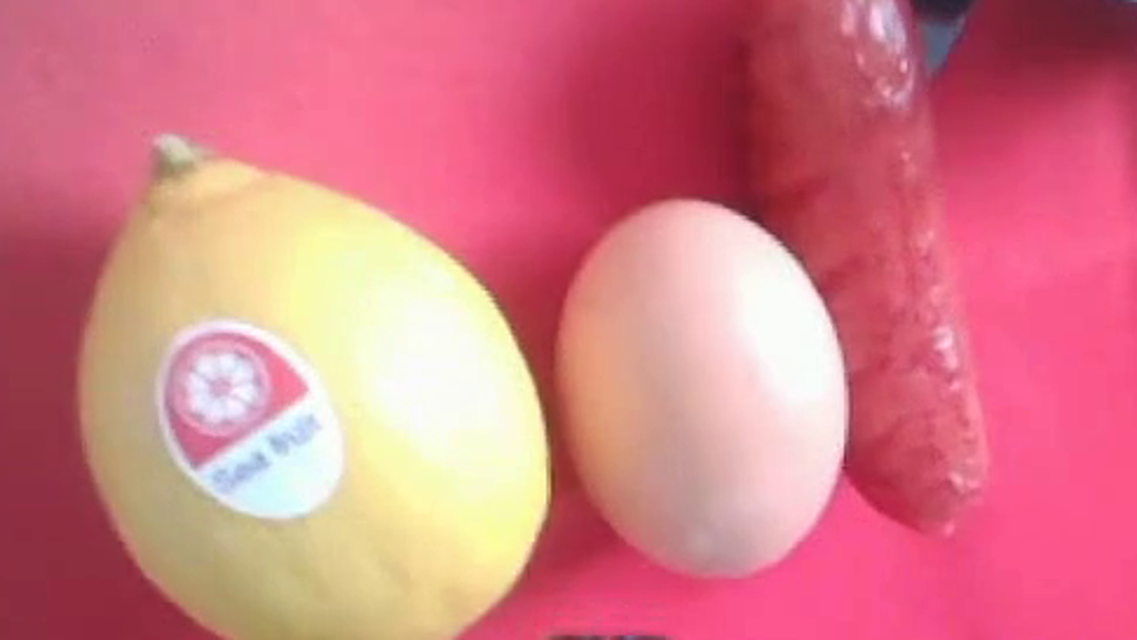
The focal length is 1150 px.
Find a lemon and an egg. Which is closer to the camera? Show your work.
Lemon: at (305, 420), depth ≈ 12.4 cm
Egg: at (699, 383), depth ≈ 15.4 cm
Depths: 12.4 < 15.4
Closer: lemon
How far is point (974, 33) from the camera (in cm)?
19.5
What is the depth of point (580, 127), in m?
0.18
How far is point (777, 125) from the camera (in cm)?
16.7
